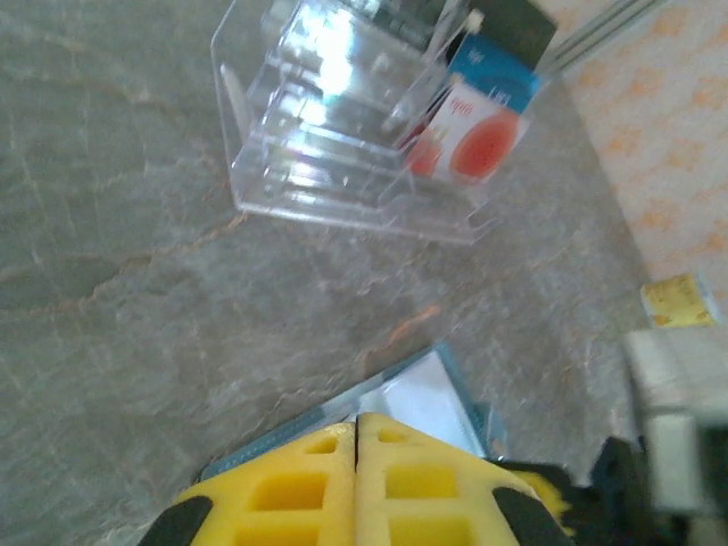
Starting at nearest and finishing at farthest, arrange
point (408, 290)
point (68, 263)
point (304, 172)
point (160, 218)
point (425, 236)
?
point (68, 263) < point (160, 218) < point (304, 172) < point (408, 290) < point (425, 236)

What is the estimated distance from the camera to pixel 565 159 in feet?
1.936

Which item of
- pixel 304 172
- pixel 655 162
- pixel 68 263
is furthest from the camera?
pixel 655 162

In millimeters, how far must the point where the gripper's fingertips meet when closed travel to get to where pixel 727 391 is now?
90

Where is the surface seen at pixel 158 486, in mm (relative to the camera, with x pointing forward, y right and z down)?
(148, -67, 71)

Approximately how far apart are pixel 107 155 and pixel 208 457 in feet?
0.412

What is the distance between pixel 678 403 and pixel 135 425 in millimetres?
161

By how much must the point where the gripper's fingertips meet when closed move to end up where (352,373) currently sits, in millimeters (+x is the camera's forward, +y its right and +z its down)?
(127, -4, 14)

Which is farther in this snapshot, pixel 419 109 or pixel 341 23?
pixel 419 109

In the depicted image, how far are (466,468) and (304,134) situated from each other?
18.3 centimetres

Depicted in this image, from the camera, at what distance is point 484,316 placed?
31.7cm

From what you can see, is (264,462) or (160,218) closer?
(264,462)

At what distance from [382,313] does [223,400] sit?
0.345 feet

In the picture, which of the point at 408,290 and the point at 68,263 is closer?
the point at 68,263

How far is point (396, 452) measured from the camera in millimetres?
75

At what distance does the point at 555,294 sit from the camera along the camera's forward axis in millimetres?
410

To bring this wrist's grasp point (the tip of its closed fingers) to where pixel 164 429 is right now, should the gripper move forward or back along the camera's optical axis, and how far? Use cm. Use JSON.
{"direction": "forward", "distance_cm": 6.3}

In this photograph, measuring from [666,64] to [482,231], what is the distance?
59.8 cm

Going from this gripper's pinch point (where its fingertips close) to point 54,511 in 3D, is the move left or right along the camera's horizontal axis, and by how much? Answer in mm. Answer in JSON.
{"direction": "left", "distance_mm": 90}

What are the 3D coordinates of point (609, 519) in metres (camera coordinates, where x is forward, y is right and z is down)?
(0.150, 0.085, 0.083)

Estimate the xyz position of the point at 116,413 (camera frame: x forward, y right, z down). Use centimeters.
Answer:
(14.8, -8.1, 4.7)

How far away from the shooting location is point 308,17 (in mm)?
193

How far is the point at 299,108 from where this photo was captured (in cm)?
21.2

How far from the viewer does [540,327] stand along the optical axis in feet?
1.206

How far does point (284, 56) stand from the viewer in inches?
7.73

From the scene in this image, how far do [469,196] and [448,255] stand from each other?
4.9 centimetres

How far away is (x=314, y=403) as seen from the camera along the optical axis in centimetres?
20.0
